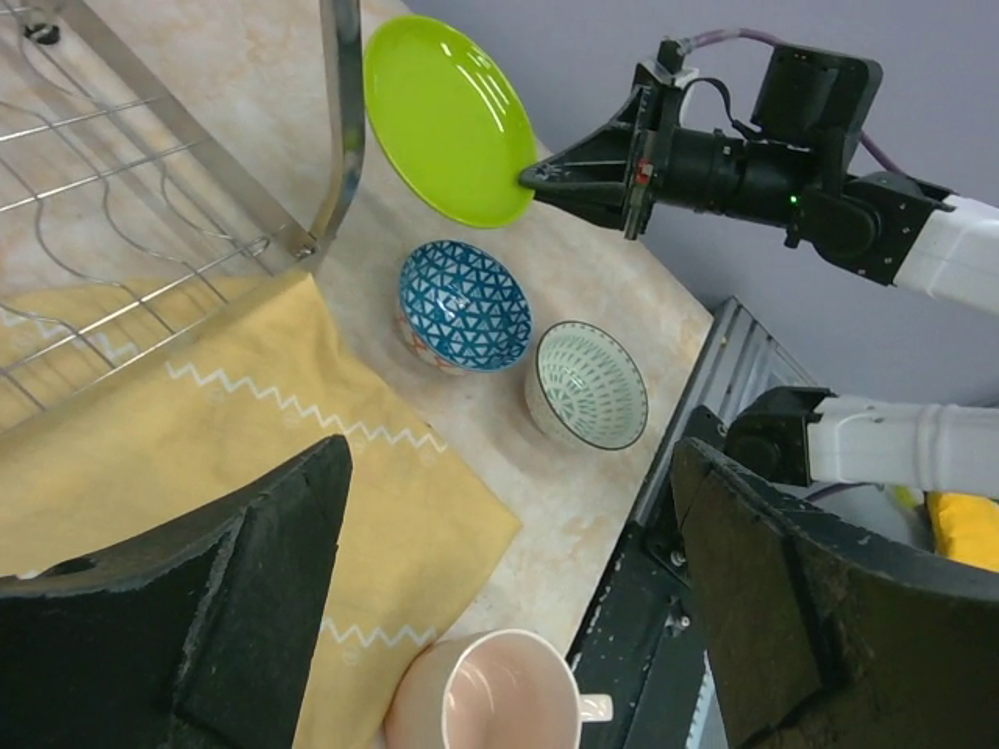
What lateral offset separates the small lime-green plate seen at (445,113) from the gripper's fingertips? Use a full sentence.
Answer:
The horizontal offset in the image from the tool tip to the small lime-green plate seen at (445,113) is 4.8cm left.
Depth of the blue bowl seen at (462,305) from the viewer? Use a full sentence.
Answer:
The range from the camera to the blue bowl seen at (462,305) is 50.2cm.
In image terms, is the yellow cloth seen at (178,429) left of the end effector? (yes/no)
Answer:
Yes.
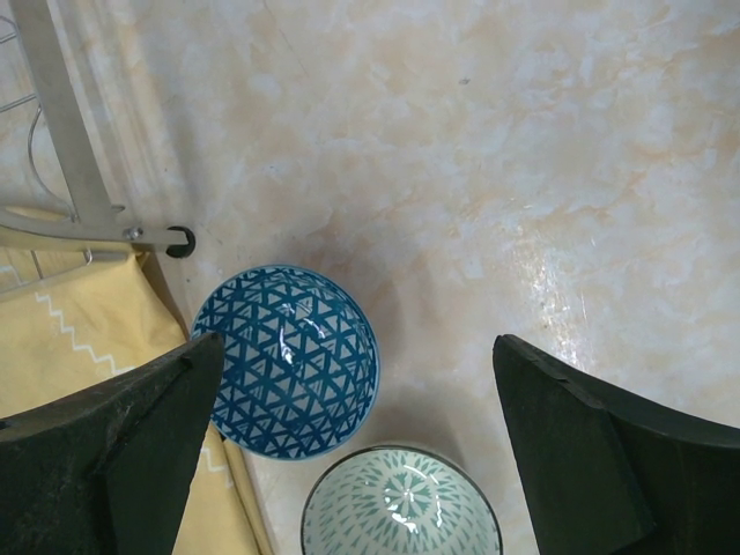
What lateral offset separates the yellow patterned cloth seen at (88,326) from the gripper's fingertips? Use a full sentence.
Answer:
The horizontal offset in the image from the tool tip to the yellow patterned cloth seen at (88,326) is 19.5cm left.
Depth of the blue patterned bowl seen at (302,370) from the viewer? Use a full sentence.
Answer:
The range from the camera to the blue patterned bowl seen at (302,370) is 31.0cm.
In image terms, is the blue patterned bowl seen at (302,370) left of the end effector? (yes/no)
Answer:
Yes.
